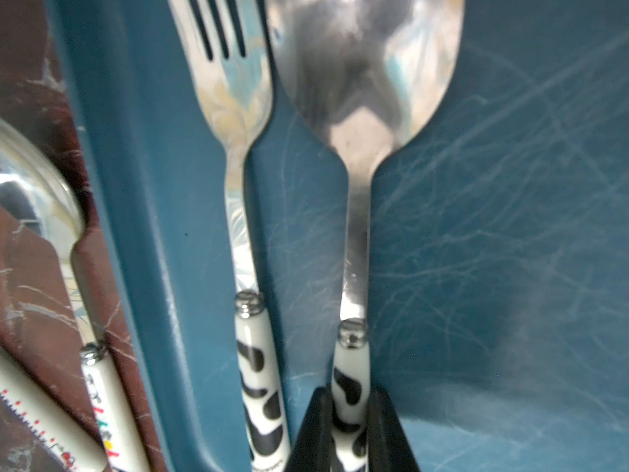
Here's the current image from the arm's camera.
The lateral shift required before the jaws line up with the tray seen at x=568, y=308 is 5.4 cm to the right.
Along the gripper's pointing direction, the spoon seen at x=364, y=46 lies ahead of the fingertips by 0.9 cm.
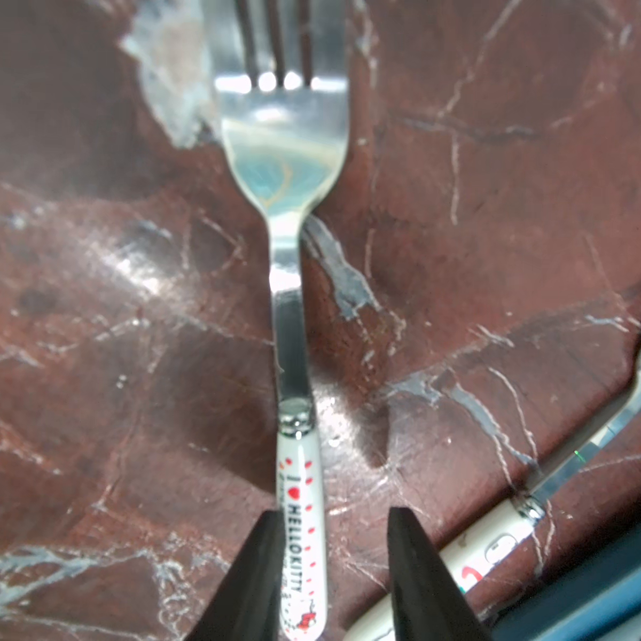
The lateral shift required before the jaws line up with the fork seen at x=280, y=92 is 1.0 cm to the left.
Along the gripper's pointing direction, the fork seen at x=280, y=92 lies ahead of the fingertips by 1.1 cm.
